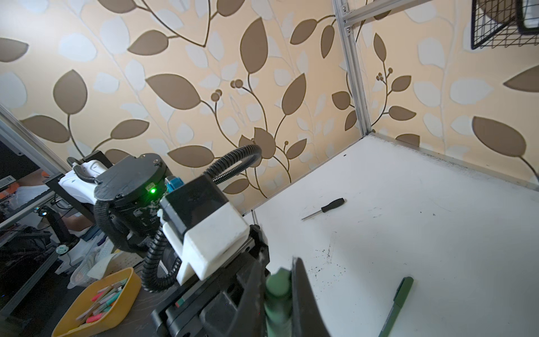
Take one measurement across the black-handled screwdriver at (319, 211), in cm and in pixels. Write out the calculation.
Real size ≈ 14.5 cm
Edges: (302, 220), (344, 199)
Size in the image = √((344 - 302)² + (220 - 199)²) = 47 px
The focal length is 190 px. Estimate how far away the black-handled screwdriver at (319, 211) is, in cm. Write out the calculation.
Depth = focal length × real size / size in the image = 190 × 14.5 / 47 = 58.6 cm
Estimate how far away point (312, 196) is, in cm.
67.0
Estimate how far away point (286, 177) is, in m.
0.844
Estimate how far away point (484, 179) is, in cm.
46.1
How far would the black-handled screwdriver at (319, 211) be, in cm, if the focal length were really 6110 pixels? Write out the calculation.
Depth = focal length × real size / size in the image = 6110 × 14.5 / 47 = 1885.0 cm
